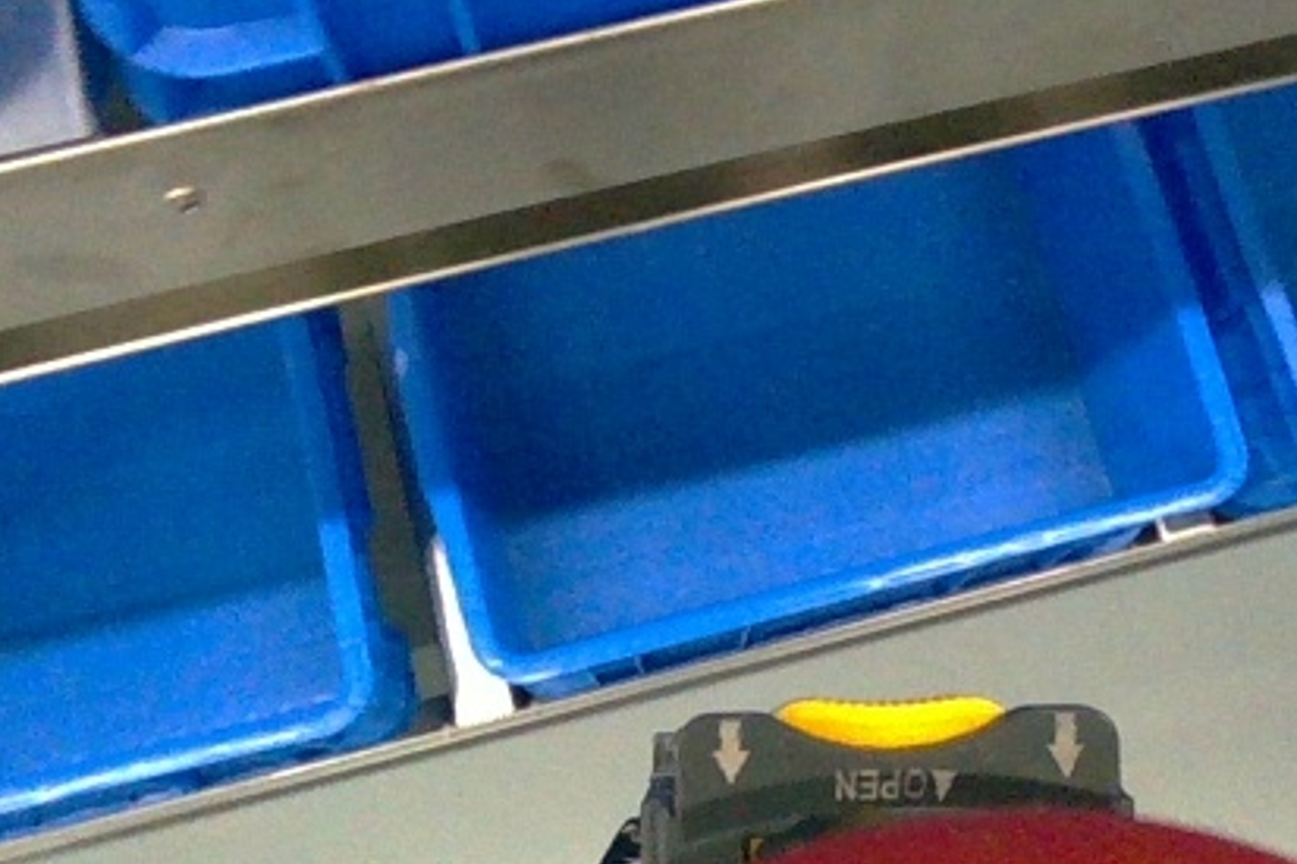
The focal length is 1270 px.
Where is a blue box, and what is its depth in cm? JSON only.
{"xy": [723, 432], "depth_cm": 79.8}
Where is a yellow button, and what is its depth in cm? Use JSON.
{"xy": [946, 714], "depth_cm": 13.2}
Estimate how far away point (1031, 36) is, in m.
0.297
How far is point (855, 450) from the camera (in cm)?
79.5
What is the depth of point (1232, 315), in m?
0.674
